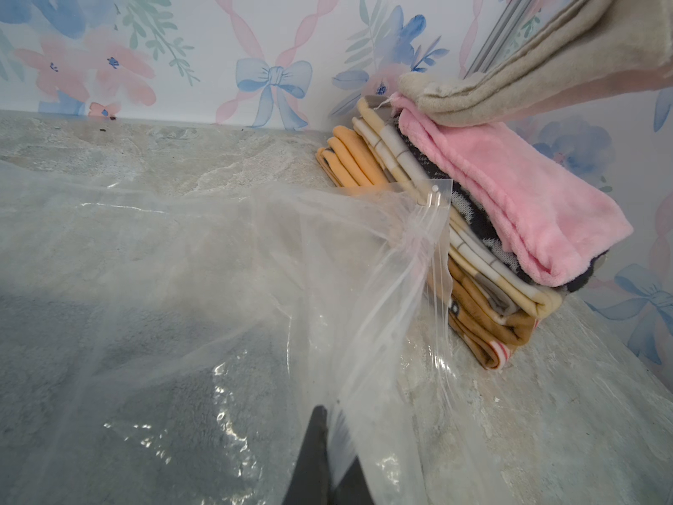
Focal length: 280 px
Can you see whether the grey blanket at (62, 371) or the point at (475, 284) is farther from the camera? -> the point at (475, 284)
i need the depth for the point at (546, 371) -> around 408 millimetres
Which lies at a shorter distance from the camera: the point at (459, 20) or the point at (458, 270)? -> the point at (458, 270)
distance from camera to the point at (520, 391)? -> around 370 millimetres
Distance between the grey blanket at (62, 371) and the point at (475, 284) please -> around 439 millimetres
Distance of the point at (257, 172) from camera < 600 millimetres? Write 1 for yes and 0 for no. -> 1
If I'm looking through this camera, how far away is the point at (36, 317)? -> around 225 millimetres
